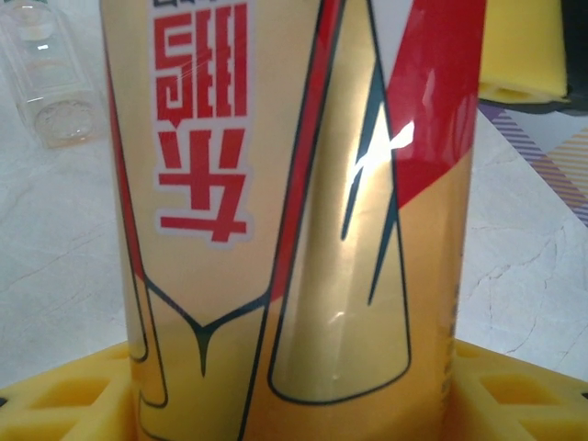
**Question:** how far away is the point at 402,283 from the camera in this shot
**Answer:** 0.05m.

**Question:** how far away is the point at 60,175 from the camera in this shot
**Answer:** 0.29m.

**Question:** how far away is the point at 565,73 from the camera in this shot
**Answer:** 0.09m.

**Question:** how far away is the point at 576,266 from the camera in this shot
**Answer:** 0.41m.

**Question:** how far away is the point at 112,268 from the camera in this shot
**Answer:** 0.27m.

**Question:** how far away is the point at 228,322 from the camera in this shot
**Answer:** 0.05m.

**Question:** Find the real distance, not the image one, between the point at 18,90 and the point at 565,73.
**Answer:** 0.32m.

